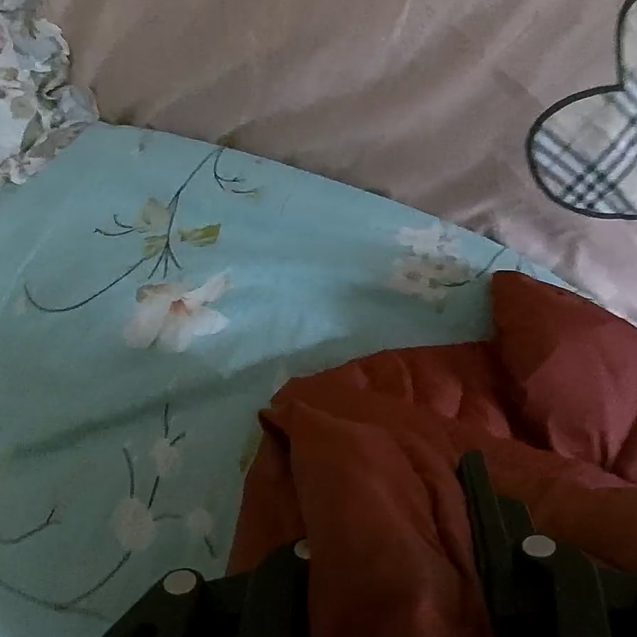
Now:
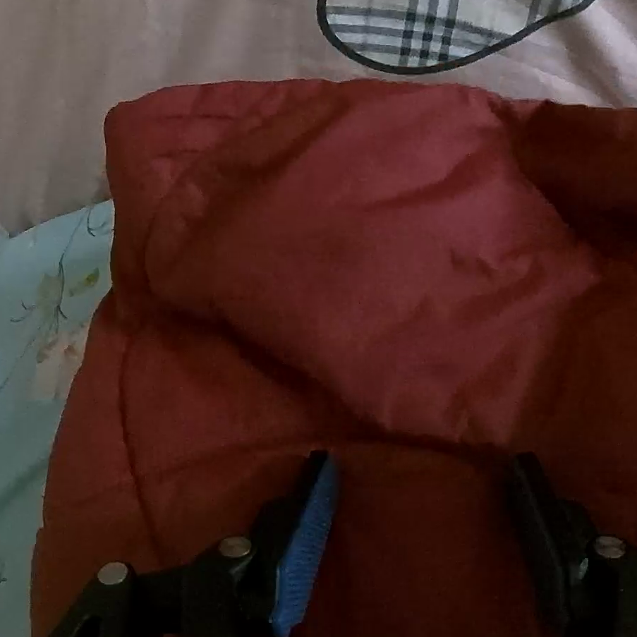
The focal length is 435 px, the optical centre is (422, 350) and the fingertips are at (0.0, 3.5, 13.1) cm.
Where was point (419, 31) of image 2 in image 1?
[588, 180]
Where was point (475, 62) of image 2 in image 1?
[607, 219]
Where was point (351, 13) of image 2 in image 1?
[555, 140]
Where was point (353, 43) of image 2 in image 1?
[540, 163]
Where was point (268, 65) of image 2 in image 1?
[471, 137]
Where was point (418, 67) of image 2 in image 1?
[569, 204]
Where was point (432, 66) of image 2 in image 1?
[579, 208]
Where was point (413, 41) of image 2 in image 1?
[579, 185]
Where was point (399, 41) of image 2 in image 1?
[570, 180]
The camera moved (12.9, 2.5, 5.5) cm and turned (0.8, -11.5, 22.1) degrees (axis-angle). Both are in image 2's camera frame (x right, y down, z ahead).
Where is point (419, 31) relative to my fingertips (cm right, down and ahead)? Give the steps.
In image 1: (588, 180)
Lens distortion: too large to triangulate
Depth ≈ 22.1 cm
Right of the camera ≈ -0.2 cm
Down from the camera ≈ -20.2 cm
Offset = (right, down, depth) - fingertips = (-0.2, -20.2, 22.1) - (0.0, 3.5, 13.1) = (-0.2, -23.7, 9.0) cm
Would the fingertips close on that exact spot? no
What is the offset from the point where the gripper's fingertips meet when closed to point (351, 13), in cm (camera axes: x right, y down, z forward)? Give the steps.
In image 1: (555, 140)
Lens distortion: too large to triangulate
Depth ≈ 20.5 cm
Right of the camera ≈ -4.3 cm
Down from the camera ≈ -20.7 cm
Offset = (right, down, depth) - fingertips = (-4.3, -20.7, 20.5) - (0.0, 3.5, 13.1) = (-4.3, -24.2, 7.4) cm
Would the fingertips close on that exact spot? no
